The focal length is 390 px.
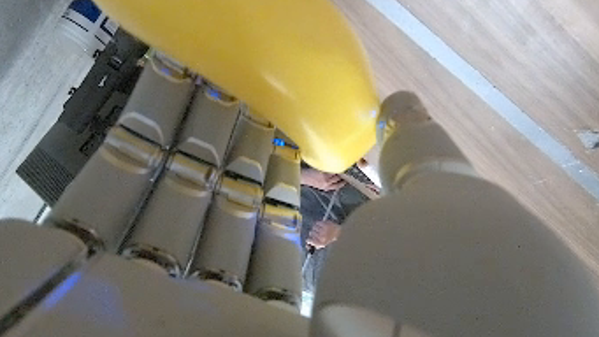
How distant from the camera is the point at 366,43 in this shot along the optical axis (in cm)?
30.4

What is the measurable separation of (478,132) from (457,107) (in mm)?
30

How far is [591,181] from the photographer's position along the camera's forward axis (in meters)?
0.30

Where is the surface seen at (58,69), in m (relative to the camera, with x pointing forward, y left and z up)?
(1.199, 0.753, 0.284)

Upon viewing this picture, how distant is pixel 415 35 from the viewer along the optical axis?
267mm

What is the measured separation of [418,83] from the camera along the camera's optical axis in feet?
1.03

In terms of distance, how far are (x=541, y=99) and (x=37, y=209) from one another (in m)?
2.18

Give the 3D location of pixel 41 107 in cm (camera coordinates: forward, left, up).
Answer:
(123.3, 83.7, 17.9)

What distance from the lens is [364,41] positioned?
0.30m

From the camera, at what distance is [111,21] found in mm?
678

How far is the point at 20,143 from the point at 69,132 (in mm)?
518

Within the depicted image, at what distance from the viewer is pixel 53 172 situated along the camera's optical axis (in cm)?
83.8

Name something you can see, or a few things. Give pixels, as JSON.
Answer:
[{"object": "yellow fruit", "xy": [204, 14]}]

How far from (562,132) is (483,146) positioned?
2.85 inches

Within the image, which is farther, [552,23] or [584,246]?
[584,246]

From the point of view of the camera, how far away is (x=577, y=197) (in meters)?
0.33
